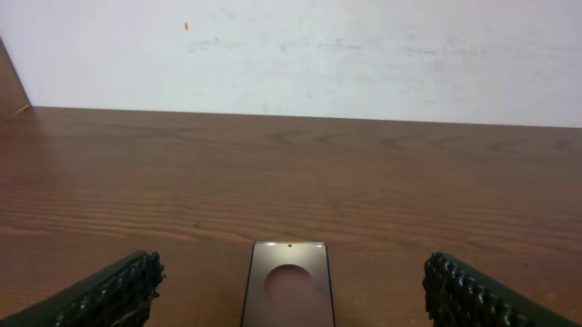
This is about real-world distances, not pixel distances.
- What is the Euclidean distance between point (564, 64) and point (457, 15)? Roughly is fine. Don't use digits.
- twenty-four centimetres
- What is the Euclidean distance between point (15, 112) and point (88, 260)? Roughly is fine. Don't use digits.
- forty-nine centimetres
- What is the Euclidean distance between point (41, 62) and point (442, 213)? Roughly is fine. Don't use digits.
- seventy-five centimetres
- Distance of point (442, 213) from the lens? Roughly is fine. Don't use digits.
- thirty-seven centimetres
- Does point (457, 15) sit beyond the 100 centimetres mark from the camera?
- no
